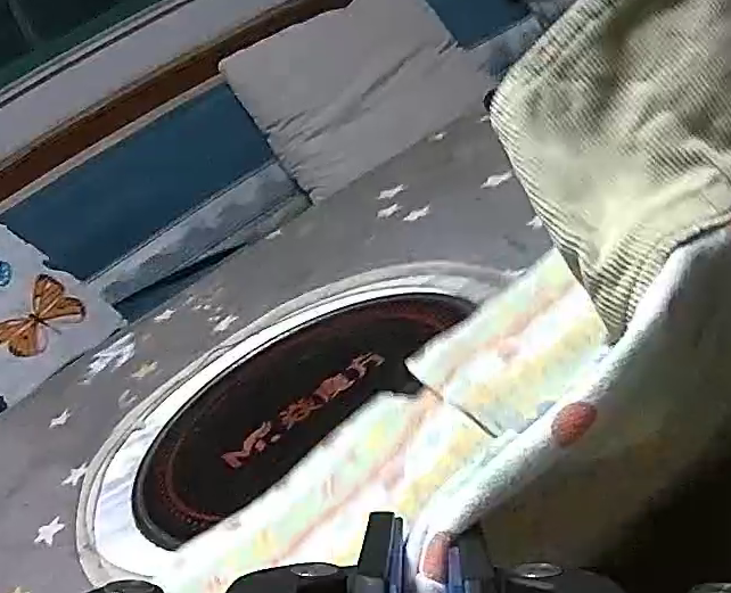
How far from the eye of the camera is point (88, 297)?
1.832 meters

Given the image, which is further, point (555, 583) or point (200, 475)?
point (200, 475)

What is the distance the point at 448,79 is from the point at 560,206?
2020mm

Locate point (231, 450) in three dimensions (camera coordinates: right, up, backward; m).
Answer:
(-0.080, -0.090, -0.492)

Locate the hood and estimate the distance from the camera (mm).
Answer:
(655, 121), 203 mm

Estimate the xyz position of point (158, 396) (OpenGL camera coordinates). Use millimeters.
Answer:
(-151, -72, -603)

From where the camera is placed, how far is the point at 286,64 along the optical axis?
6.848 ft

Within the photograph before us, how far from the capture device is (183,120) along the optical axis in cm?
207.4

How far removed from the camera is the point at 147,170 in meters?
2.048

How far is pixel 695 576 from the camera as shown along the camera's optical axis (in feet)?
0.854

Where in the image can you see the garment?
(532, 370)

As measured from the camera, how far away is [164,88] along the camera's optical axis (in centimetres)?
234.8

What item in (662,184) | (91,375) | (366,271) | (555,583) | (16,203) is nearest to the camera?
(555,583)

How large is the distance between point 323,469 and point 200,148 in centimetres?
179.4

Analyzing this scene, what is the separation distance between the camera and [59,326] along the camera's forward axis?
1735mm

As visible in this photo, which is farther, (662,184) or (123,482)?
(123,482)

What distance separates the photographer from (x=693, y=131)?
0.656 feet

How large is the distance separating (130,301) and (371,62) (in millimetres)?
851

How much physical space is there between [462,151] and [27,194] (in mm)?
1598
